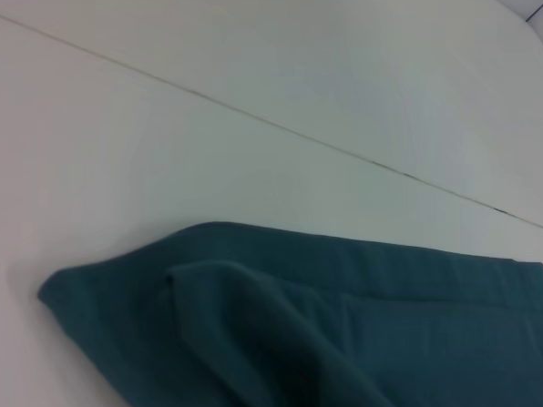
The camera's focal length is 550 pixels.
pixel <437, 85> depth: 56.6 cm
camera-to-pixel <523, 349> distance: 35.3 cm
range to pixel <189, 320>: 21.3 cm
depth order pixel <527, 15> vs pixel <507, 187> - farther: pixel <527, 15>
